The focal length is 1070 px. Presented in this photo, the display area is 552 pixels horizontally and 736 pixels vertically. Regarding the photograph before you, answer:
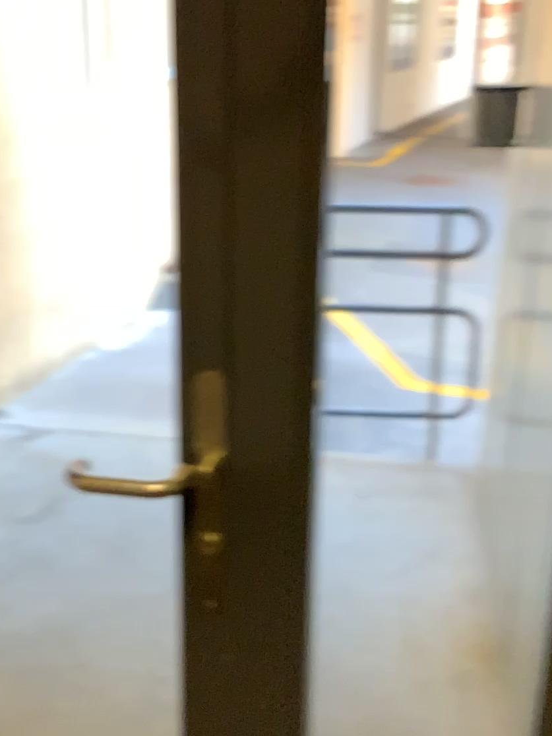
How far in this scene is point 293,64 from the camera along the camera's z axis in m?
0.98

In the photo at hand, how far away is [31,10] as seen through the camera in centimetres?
329

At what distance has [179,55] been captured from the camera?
3.24 ft

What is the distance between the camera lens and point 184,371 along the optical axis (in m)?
1.11

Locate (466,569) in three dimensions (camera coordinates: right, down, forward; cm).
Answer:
(50, 53, 279)

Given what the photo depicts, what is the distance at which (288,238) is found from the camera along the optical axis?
1033 millimetres

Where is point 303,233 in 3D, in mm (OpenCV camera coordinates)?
(26, -129, 1035)

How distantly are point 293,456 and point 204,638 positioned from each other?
24 centimetres

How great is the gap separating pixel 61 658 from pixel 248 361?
1.72 metres

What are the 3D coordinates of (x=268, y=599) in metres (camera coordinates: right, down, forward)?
(-0.01, 0.26, 1.19)

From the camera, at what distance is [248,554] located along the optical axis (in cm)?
117

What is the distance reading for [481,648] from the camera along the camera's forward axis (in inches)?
104

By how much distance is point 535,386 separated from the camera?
78.6 inches

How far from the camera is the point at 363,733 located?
237cm
